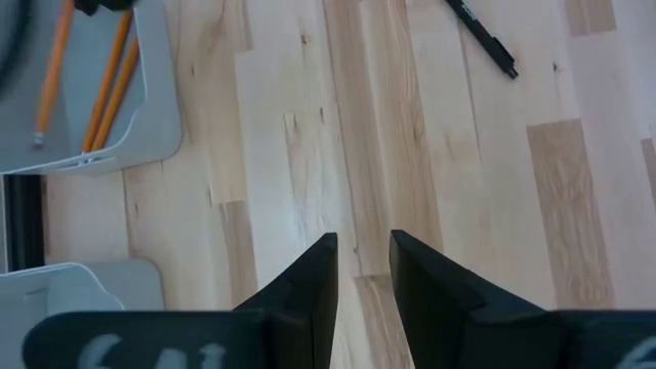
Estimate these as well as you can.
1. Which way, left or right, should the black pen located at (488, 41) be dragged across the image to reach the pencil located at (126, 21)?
Left.
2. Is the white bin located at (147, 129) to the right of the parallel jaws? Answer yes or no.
No.
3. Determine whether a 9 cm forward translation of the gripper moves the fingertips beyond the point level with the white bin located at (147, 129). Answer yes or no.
No.
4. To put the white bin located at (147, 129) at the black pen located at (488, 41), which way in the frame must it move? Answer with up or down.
Up.
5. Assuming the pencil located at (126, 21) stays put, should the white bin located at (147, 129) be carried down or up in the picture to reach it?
Up.
